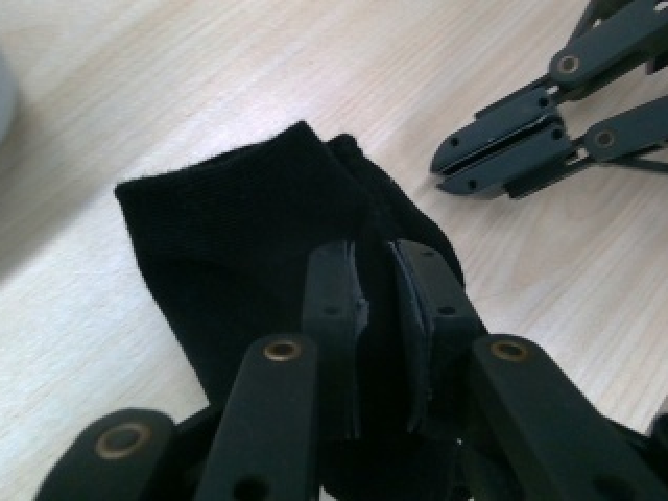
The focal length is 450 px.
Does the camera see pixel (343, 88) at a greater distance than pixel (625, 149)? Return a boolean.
true
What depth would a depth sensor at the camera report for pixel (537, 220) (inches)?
Approximately 6.7 inches.
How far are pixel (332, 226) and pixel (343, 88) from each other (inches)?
Somewhere around 3.1 inches.
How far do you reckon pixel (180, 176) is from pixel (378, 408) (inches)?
Around 2.5 inches.
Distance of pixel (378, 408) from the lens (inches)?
3.5 inches, roughly.
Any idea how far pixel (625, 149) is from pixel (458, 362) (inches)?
Best guess: 3.3 inches.
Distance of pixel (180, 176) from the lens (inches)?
Looks like 3.9 inches.
